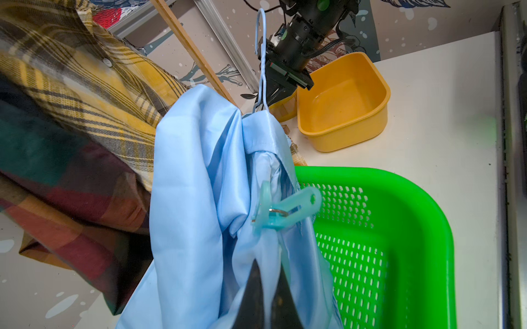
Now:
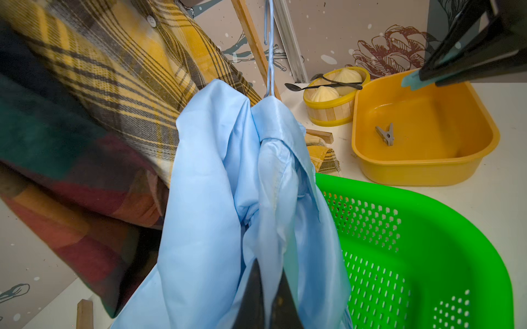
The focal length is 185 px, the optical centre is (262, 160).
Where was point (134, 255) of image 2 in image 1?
[126, 256]
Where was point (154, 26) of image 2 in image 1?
[110, 66]
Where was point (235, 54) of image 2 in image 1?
[192, 80]
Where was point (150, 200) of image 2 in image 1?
[133, 203]
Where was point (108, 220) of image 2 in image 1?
[97, 224]
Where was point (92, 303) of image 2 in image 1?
out of view
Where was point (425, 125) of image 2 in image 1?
[354, 100]
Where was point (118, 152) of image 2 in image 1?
[98, 159]
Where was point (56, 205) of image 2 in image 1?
[53, 209]
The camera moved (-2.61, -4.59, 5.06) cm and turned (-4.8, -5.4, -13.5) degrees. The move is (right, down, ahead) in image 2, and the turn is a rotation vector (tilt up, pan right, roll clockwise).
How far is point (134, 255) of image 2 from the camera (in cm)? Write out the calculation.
Same point in image 1: (126, 256)
Lens distortion: small, but non-square pixels can throw off triangulation
Depth ≈ 20.5 cm
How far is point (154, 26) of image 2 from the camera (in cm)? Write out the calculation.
Same point in image 1: (110, 66)
Lens distortion: small, but non-square pixels can throw off triangulation
Depth ≈ 24.8 cm
